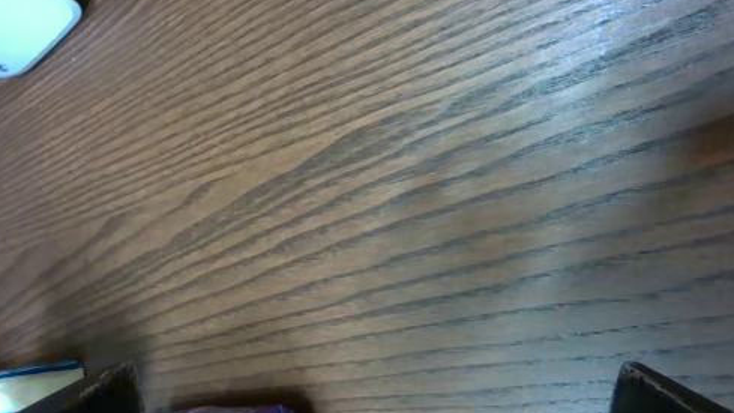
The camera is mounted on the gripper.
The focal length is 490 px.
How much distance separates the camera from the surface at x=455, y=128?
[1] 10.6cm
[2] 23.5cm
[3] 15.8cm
3
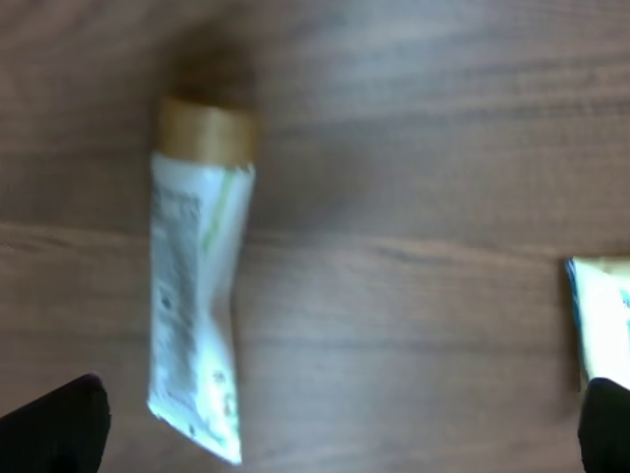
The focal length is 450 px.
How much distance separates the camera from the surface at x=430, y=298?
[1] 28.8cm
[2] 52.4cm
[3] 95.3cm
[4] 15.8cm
1
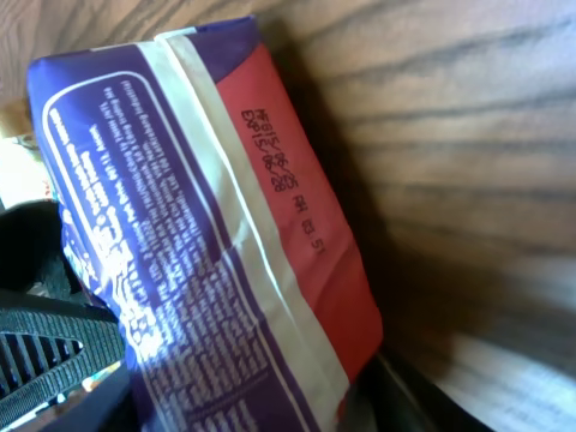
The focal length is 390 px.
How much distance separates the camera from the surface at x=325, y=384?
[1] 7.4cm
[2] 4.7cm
1
